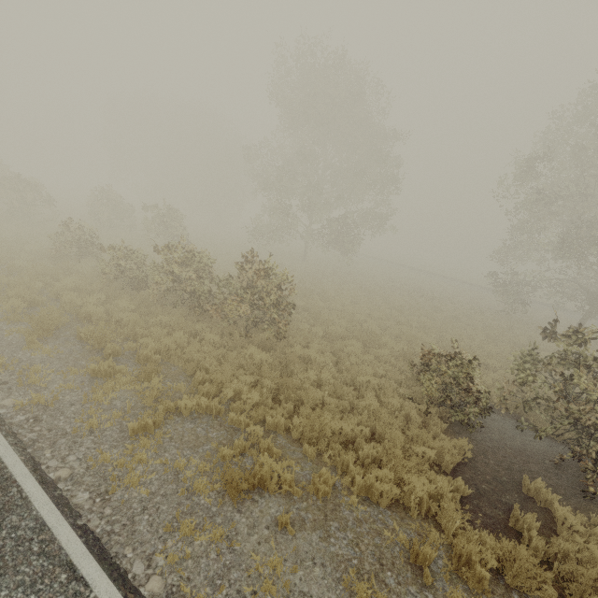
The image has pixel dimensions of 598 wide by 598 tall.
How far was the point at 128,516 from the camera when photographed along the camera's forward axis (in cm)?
432

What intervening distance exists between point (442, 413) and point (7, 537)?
367 inches

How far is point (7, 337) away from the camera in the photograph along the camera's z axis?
7848 millimetres

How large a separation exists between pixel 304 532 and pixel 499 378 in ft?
35.2

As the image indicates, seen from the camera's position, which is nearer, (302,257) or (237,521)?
(237,521)

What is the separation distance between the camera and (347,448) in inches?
269

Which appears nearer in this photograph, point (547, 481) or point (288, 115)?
point (547, 481)

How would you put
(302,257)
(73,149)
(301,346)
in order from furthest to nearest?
(73,149) → (302,257) → (301,346)

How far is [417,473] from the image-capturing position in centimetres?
617

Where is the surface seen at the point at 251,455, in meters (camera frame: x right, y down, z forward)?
(-0.91, 3.03, 5.80)

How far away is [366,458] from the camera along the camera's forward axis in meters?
6.46

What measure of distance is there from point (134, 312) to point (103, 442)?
6.28 m

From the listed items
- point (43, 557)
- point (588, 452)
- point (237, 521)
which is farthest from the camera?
point (588, 452)

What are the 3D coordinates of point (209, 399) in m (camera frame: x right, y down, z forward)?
(-1.99, 2.25, 6.68)

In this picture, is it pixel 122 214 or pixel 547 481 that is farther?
pixel 122 214

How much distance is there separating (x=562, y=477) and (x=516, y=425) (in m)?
2.01

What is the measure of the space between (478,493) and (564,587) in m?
1.68

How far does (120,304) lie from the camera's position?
10.4 meters

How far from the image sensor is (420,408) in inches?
324

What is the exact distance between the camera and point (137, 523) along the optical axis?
4250 mm
